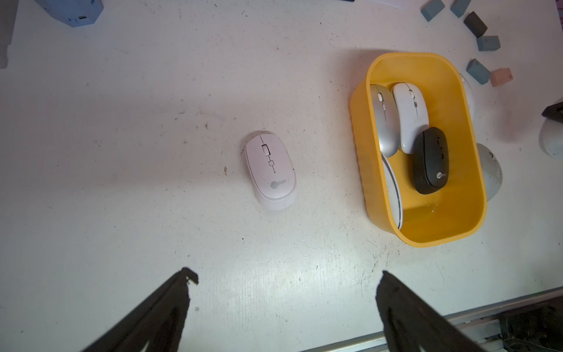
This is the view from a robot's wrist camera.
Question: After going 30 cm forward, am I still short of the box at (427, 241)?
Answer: No

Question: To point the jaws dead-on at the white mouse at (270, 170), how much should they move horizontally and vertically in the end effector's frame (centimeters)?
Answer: left 1.4 / down 2.4

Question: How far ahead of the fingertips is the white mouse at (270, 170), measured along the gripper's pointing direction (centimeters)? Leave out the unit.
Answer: 16.6

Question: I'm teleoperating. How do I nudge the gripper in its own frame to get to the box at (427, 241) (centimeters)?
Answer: right 18.8 / down 9.9 / forward 12.7

